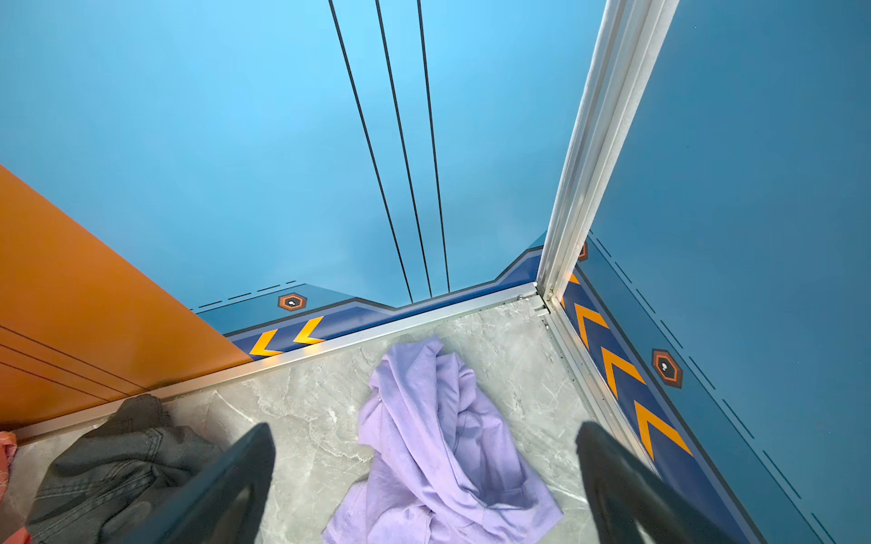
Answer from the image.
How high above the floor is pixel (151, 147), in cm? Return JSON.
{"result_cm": 37.6}
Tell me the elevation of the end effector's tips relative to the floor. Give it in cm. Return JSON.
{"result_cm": 40.0}
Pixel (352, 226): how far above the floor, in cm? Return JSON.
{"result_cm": 22.5}
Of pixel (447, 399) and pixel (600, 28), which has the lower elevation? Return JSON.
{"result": "pixel (447, 399)"}
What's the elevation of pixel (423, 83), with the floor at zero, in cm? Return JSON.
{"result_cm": 37.3}
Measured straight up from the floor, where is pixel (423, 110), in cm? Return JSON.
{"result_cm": 34.8}
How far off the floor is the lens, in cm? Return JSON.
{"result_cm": 50.4}
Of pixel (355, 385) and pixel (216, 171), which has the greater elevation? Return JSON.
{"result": "pixel (216, 171)"}
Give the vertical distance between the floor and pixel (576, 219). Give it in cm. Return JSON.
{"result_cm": 16.3}
